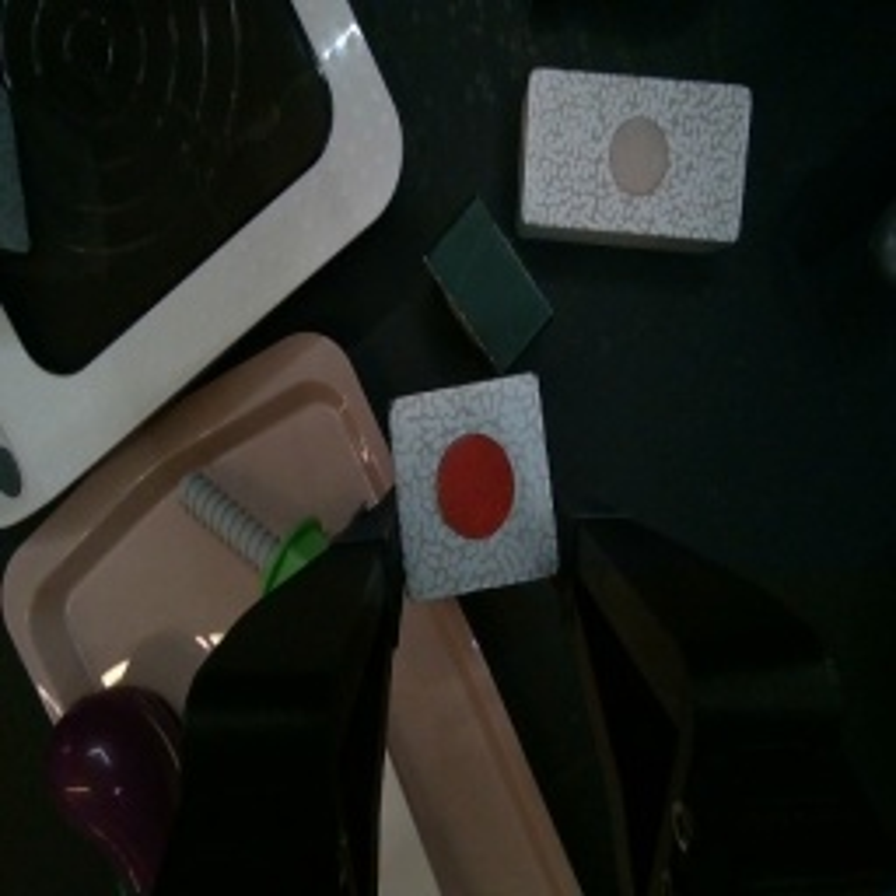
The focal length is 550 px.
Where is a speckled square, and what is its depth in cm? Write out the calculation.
Position in the image: (614, 159)
Edge pixels: (521, 151), (744, 170)
Size in pixels = √((744 − 521)² + (170 − 151)²) = 224 px
Real size ≈ 6.9 cm
Depth = focal length × real size / size in pixels = 550 × 6.9 / 224 = 16.9 cm
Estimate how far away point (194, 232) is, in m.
0.163
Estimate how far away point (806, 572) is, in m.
0.196
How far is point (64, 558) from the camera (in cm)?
18.6
